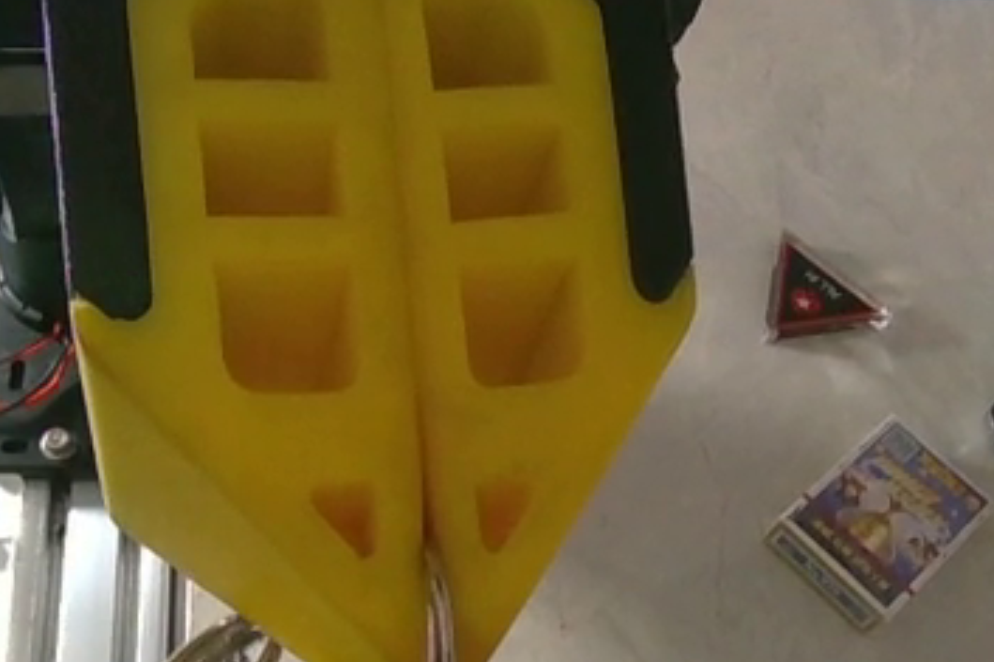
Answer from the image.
**How wide does the hand have to open to take the card seen at <891, 514>? Tell me briefly.**
It's about 5.7 cm across.

**Could you estimate how far the red triangle is from the camera? Tell me briefly.**
Maybe 54.8 cm.

